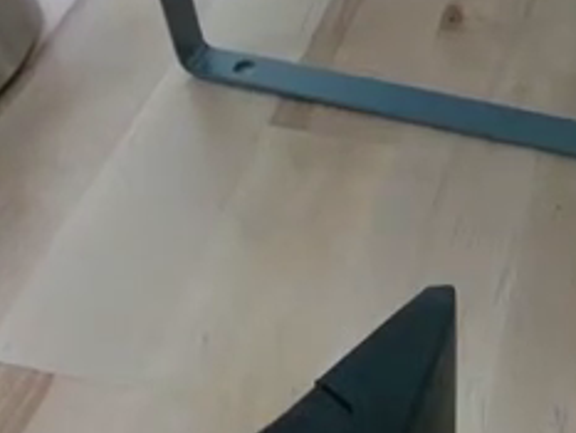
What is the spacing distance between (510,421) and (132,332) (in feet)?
0.337

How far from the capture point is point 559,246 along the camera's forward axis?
223mm

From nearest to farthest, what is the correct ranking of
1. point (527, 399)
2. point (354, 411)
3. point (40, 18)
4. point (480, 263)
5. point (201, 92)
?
point (354, 411)
point (527, 399)
point (480, 263)
point (201, 92)
point (40, 18)

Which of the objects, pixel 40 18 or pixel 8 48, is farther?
pixel 40 18

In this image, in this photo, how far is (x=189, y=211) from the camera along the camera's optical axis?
252 mm

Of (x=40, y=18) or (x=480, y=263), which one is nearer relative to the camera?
(x=480, y=263)

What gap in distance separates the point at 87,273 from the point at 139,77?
8.1cm

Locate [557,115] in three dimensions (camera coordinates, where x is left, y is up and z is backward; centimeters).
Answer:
(-8.9, 3.4, -25.4)

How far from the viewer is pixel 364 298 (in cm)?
22.3

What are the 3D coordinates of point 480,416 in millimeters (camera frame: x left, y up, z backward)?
(-48, -50, -196)

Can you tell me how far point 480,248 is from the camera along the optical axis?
0.743 ft

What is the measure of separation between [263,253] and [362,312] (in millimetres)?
36

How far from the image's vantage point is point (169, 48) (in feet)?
0.986

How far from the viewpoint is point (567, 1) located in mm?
290

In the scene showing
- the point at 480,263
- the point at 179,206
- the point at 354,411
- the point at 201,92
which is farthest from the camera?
the point at 201,92

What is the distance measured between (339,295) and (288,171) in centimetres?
5.0

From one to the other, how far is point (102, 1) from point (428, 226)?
0.548ft

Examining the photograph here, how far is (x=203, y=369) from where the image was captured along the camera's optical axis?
21.7cm

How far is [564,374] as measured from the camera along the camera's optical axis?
198 mm

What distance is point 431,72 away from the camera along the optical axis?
10.85 inches

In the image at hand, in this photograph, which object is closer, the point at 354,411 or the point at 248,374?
the point at 354,411

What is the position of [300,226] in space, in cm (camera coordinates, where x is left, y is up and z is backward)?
(-0.5, -0.3, -24.1)
